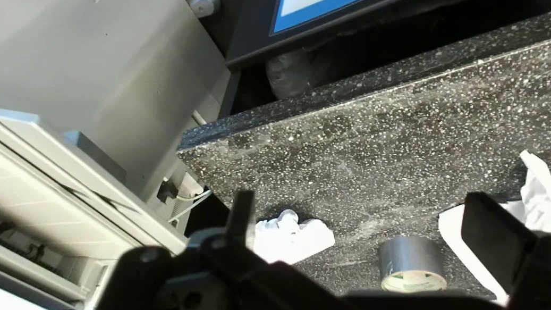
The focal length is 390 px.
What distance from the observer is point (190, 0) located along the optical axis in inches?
46.53

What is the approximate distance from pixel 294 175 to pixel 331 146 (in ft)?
0.198

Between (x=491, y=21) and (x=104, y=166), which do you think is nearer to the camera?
(x=491, y=21)

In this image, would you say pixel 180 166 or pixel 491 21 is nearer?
pixel 491 21

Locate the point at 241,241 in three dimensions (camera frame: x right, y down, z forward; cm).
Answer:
(-1.1, 2.7, 12.4)

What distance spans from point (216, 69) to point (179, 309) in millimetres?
1164

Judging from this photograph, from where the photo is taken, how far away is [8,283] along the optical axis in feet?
1.878

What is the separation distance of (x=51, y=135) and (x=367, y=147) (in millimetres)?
280

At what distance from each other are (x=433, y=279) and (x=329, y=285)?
187 millimetres

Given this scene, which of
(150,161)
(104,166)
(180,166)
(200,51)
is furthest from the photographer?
(200,51)

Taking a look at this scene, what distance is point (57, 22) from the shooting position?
734 millimetres

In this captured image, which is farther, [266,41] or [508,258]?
[266,41]

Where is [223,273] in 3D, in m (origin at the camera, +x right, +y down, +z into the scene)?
(-0.013, 0.031, 0.103)

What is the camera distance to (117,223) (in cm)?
55.6

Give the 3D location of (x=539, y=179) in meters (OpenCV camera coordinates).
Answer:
(0.240, 0.023, 0.348)

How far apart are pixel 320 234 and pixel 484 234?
0.341m

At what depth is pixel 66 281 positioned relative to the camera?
63.4 centimetres

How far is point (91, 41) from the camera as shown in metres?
0.794

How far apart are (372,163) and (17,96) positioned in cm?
57.3

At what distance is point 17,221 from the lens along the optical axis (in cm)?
61.3

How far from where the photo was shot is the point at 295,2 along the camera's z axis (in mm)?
564

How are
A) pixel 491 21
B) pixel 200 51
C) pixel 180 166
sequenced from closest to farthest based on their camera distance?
pixel 491 21 → pixel 180 166 → pixel 200 51

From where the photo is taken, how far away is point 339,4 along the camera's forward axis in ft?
1.647
